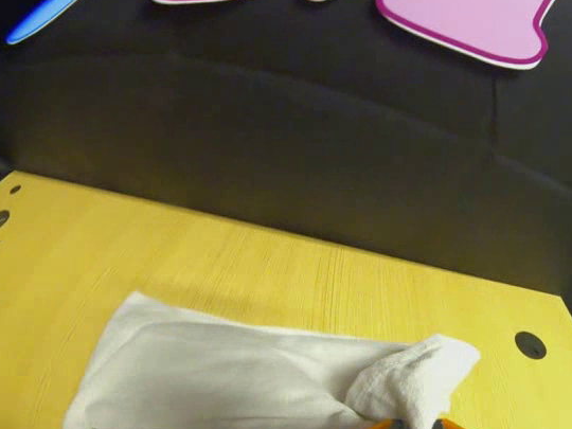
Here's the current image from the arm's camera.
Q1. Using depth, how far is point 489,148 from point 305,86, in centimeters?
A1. 19.3

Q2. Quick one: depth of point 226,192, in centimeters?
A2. 44.3

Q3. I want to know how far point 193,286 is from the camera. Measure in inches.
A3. 15.7

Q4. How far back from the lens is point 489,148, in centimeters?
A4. 28.7

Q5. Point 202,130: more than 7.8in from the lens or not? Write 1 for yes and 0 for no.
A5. 1

